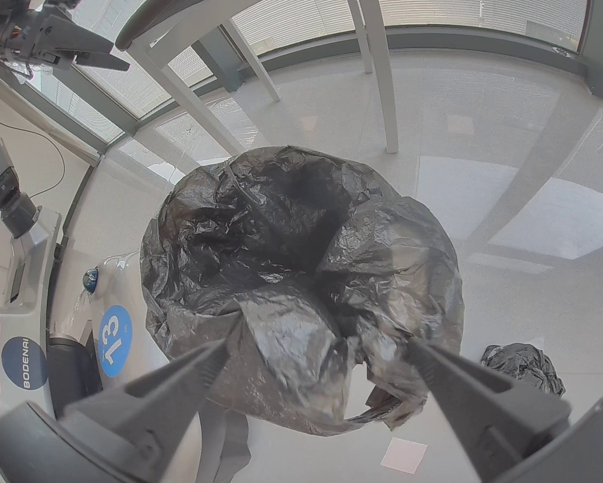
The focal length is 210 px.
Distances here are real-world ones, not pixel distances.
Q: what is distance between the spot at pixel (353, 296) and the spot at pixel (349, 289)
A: roughly 5 mm
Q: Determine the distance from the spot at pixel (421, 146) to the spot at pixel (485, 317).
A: roughly 354 mm
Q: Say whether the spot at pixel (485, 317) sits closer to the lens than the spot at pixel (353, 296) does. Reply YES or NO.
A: NO
